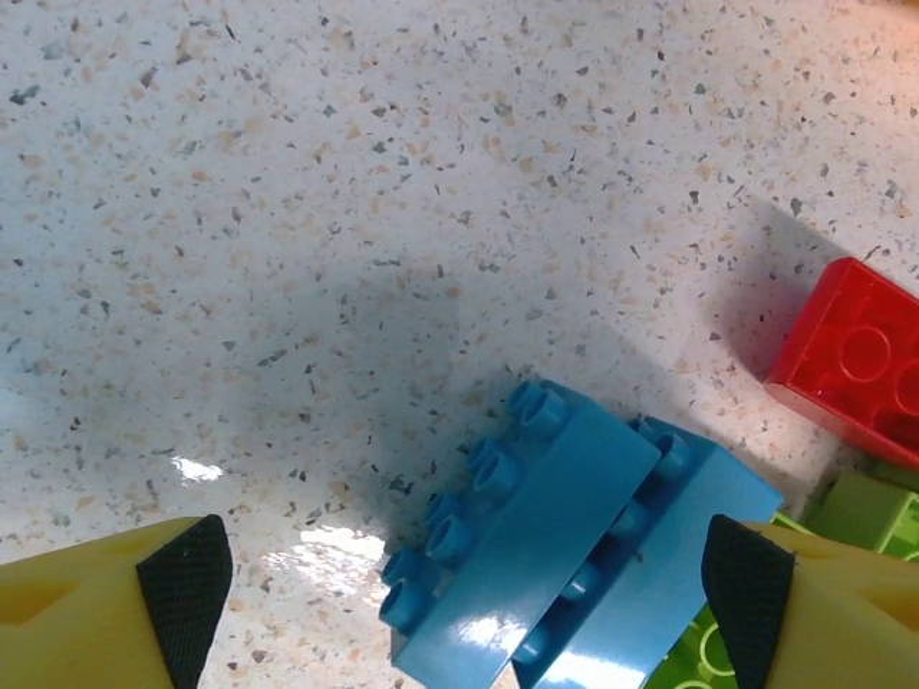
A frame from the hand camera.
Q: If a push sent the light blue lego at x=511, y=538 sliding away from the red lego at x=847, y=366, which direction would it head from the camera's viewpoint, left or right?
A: left
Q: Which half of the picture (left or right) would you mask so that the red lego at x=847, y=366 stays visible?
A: left
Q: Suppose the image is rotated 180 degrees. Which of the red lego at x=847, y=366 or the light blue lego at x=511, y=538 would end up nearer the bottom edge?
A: the red lego
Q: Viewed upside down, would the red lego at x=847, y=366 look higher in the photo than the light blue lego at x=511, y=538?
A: no
